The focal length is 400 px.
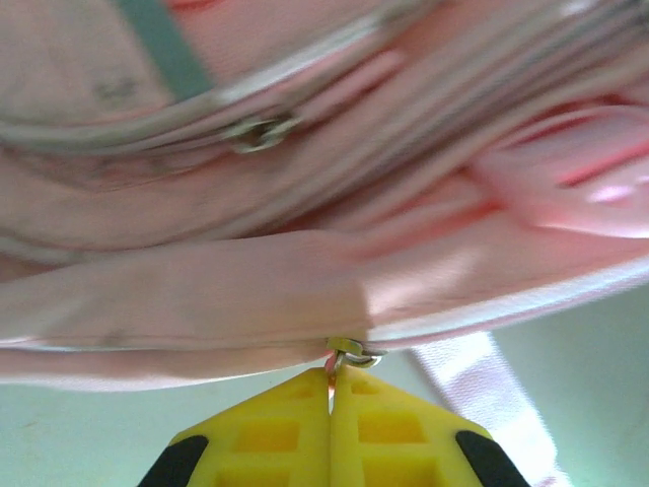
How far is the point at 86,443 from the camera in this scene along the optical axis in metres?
0.156

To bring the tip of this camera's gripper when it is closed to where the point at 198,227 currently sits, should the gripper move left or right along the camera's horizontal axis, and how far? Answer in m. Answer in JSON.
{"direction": "left", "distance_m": 0.036}

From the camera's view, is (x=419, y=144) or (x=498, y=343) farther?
(x=498, y=343)

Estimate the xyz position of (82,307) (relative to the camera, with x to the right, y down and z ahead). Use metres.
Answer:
(-0.058, 0.016, 0.095)

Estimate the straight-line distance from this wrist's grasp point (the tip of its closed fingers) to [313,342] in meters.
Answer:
0.012

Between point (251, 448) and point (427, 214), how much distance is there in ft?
0.209

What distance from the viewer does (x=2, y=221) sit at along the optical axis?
0.363 feet

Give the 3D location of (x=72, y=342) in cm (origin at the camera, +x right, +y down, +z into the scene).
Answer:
(-6.0, 2.4, 9.3)

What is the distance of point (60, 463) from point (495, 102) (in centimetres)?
19.8

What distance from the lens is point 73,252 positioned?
0.111 m

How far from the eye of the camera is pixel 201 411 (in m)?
0.161

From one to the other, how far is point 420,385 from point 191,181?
12.4 centimetres

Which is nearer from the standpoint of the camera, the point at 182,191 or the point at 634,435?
the point at 182,191

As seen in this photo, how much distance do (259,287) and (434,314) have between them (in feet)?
0.135

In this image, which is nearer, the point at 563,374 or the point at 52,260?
the point at 52,260

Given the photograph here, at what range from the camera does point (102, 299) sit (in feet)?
0.315

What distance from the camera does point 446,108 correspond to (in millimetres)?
99

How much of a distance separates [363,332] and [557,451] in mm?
142

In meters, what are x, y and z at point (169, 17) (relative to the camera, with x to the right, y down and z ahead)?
(-0.043, -0.063, 0.110)

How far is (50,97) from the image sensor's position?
11.3 centimetres

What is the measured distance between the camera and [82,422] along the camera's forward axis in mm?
157

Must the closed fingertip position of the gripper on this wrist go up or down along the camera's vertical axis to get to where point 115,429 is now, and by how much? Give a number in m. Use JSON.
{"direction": "down", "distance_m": 0.040}

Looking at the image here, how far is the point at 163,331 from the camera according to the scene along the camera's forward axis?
0.093 metres

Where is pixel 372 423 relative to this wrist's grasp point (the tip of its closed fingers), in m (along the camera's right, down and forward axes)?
(0.007, -0.002, -0.022)

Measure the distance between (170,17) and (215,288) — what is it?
0.077 metres
